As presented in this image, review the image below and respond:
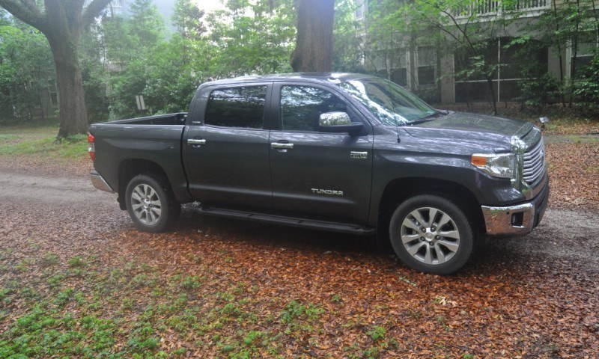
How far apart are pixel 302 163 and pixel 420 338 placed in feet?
7.44

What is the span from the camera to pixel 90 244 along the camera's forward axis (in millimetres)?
6250

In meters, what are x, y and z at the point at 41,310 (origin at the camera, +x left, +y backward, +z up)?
(2.30, -4.43, -1.17)

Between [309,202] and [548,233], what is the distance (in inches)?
111

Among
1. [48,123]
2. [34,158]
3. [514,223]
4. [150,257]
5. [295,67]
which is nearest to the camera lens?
[514,223]

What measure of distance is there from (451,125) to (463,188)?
71cm

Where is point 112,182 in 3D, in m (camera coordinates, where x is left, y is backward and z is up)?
(2.53, -6.73, -0.04)

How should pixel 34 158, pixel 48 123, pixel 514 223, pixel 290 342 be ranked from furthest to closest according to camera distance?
pixel 48 123 → pixel 34 158 → pixel 514 223 → pixel 290 342

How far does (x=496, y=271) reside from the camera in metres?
4.72

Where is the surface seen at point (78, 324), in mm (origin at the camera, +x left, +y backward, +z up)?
(1835, -4117, -1208)

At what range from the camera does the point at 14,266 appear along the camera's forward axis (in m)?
5.53

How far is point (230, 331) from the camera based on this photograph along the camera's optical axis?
152 inches

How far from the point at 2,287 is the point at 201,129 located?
8.68 feet

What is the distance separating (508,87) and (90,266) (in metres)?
17.6

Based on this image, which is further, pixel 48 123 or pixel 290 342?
pixel 48 123

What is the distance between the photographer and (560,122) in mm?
14820

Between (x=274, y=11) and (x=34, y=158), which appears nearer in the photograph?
(x=34, y=158)

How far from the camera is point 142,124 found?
658 centimetres

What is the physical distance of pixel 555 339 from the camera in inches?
138

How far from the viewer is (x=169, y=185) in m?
6.39

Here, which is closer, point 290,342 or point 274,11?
point 290,342

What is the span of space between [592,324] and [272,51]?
18260 mm

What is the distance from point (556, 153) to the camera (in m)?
10.4
